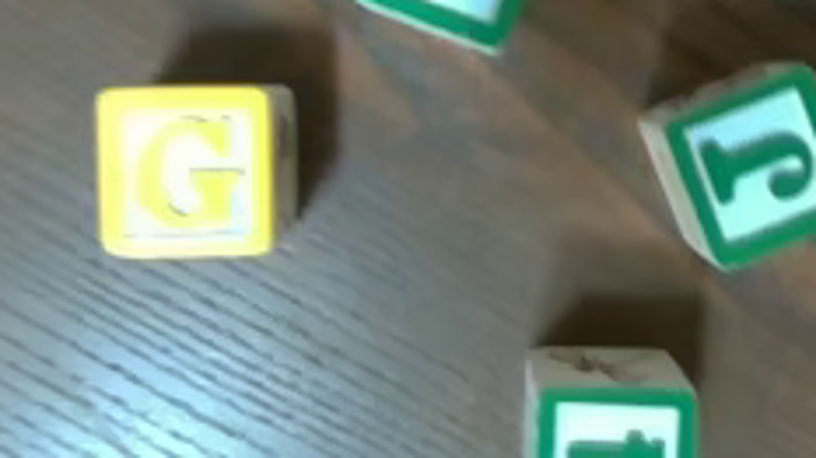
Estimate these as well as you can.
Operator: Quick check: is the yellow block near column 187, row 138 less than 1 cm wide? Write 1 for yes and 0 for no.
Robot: 0
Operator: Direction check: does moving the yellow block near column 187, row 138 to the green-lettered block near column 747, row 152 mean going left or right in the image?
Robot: right
